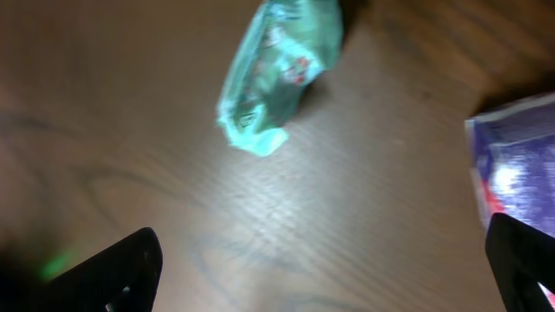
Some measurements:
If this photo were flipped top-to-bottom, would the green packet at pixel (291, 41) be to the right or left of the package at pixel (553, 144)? left
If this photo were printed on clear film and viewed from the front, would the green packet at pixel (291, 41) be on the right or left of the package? left
